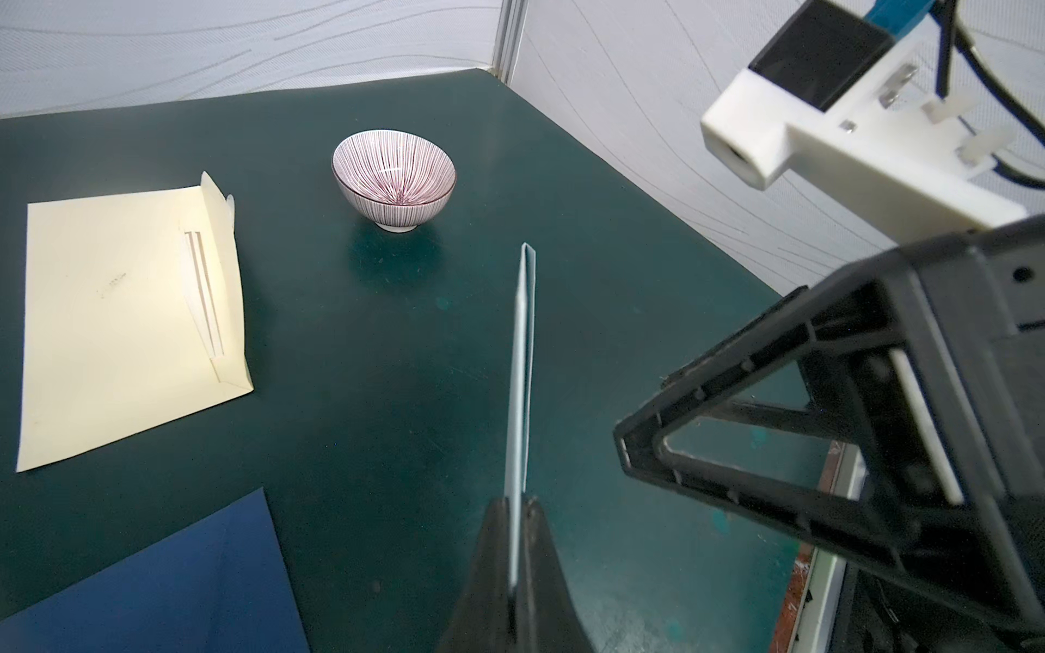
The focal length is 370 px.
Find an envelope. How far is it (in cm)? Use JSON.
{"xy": [132, 359], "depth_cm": 24.4}
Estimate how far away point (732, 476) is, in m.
0.098
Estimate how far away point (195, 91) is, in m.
0.422
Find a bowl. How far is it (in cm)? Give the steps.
Location: (393, 171)
Opposite edges: (344, 139), (440, 210)
Span in the image = √((440 - 344)² + (210 - 139)²) = 119 px
Actual span ≈ 11.5 cm
Distance from the camera = focal length · actual span / span in the image = 370 · 11.5 / 119 = 35.8 cm
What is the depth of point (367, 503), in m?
0.232
